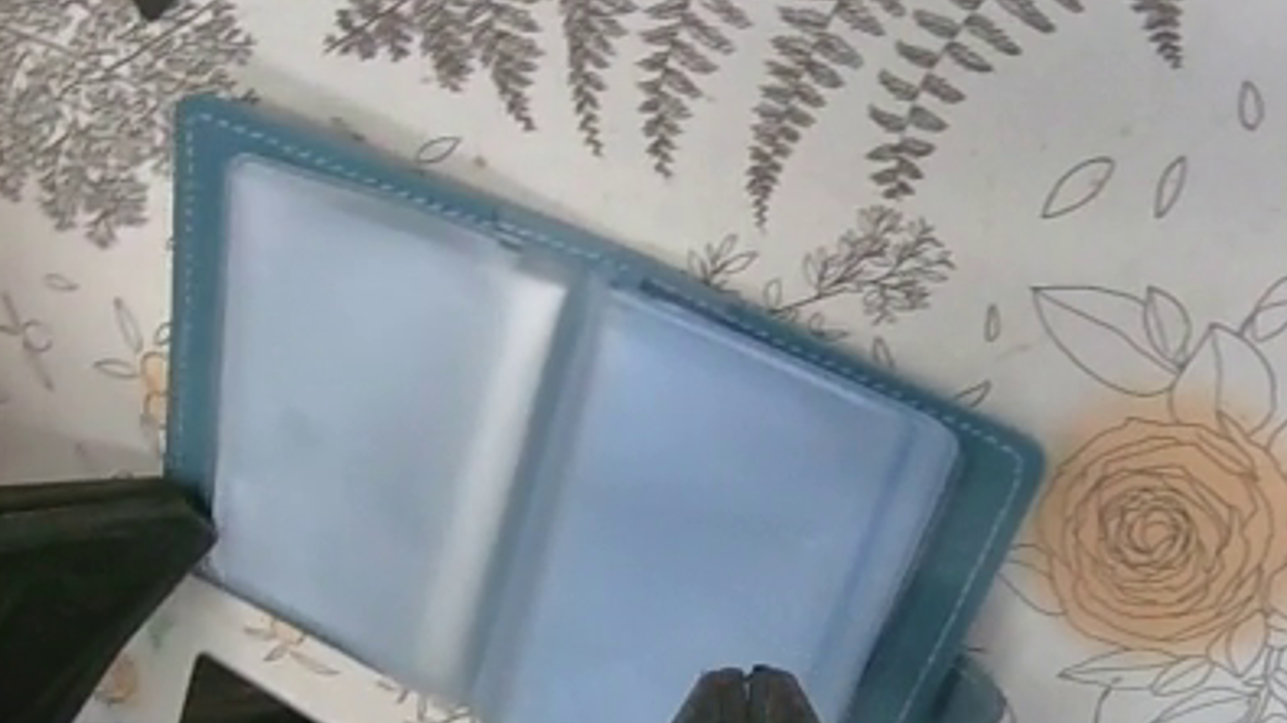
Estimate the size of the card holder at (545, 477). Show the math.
Actual size ≈ 17.2 cm
Opposite edges: (173, 310), (995, 698)
Size in the image = sqrt((995 - 173)^2 + (698 - 310)^2) = 909 px
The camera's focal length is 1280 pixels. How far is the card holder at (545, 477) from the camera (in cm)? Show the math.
Depth = focal length * actual size / size in the image = 1280 * 17.2 / 909 = 24.2 cm
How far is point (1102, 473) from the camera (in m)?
0.207
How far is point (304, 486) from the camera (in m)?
0.251
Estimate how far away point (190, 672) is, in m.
0.288
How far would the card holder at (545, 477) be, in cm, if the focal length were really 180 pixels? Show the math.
Depth = focal length * actual size / size in the image = 180 * 17.2 / 909 = 3.4 cm
